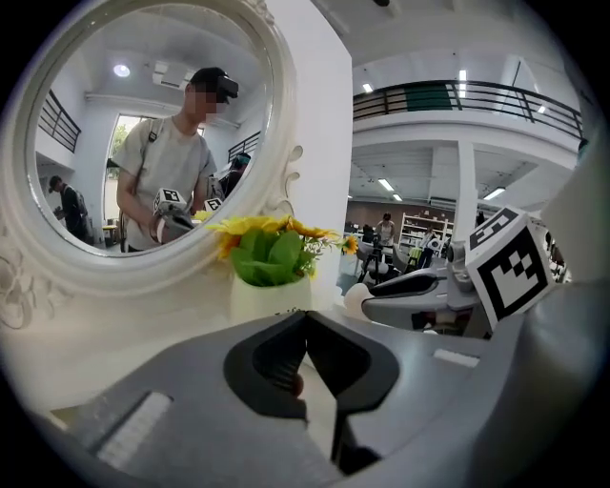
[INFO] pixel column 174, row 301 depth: 17.1 cm
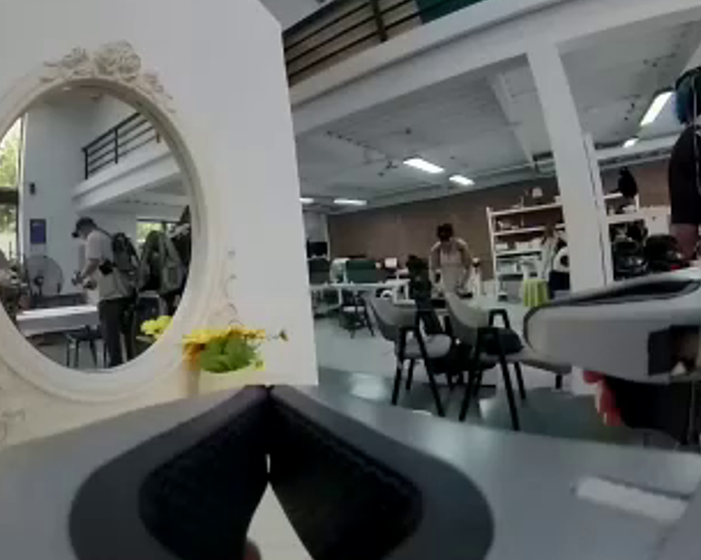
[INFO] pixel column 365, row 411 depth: 9.4 cm
